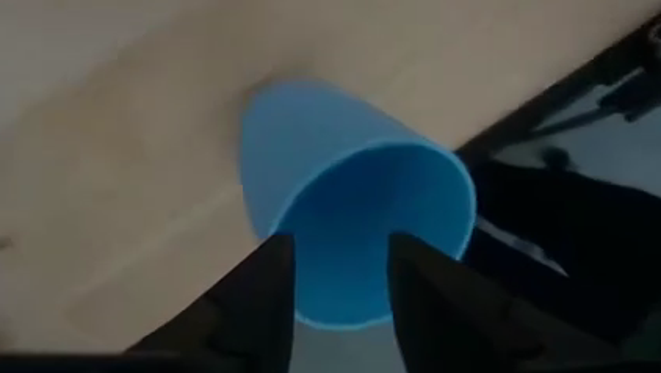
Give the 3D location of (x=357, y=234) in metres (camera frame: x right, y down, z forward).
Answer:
(0.011, 0.021, 0.225)

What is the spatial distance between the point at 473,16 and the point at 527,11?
34 mm

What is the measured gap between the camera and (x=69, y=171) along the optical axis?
23.6 centimetres

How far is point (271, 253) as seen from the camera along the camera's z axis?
0.093 meters

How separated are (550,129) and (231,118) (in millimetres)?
206

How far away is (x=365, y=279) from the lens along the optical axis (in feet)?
0.686

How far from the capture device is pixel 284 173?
0.554 feet

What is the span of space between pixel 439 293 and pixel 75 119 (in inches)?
8.01

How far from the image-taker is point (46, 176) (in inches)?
9.14

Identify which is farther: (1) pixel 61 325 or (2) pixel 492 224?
(2) pixel 492 224

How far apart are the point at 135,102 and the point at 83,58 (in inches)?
1.16

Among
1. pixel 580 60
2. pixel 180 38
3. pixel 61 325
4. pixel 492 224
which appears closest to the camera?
pixel 180 38

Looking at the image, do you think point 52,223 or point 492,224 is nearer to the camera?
point 52,223

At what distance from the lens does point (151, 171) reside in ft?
0.824

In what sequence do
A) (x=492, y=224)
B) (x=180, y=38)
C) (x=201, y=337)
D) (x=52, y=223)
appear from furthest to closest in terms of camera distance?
(x=492, y=224), (x=52, y=223), (x=180, y=38), (x=201, y=337)

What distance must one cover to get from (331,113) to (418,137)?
4.2cm

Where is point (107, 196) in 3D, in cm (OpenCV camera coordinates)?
(-11.3, 0.5, 24.9)

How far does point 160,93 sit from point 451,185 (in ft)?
0.455

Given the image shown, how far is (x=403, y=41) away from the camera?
265mm

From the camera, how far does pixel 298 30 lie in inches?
9.53

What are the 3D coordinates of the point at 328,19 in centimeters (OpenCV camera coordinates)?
(-0.2, -8.1, 24.5)

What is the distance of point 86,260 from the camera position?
10.34 inches

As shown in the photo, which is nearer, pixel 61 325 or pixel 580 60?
pixel 61 325
